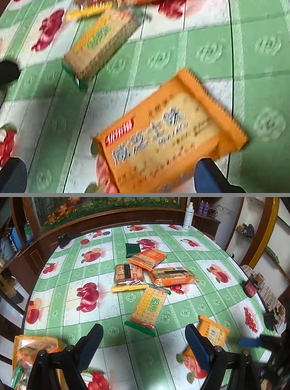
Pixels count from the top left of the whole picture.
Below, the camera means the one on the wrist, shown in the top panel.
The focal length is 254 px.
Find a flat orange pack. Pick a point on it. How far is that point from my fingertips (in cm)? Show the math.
Where the fingertips would meet: pixel (112, 161), depth ≈ 12.9 cm
Flat orange pack: pixel (170, 138), depth ≈ 16.3 cm
Forward = object depth - fingertip depth = 16.3 - 12.9 = 3.4 cm
Right of the fingertips ≈ 3.9 cm
Down from the fingertips ≈ -0.5 cm
Total distance = √(forward² + right² + down²) = √(3.4² + 3.9² + (-0.5)²) = 5.2 cm
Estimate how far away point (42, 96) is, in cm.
30.6
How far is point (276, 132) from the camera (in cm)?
13.8
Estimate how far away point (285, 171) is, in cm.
12.3
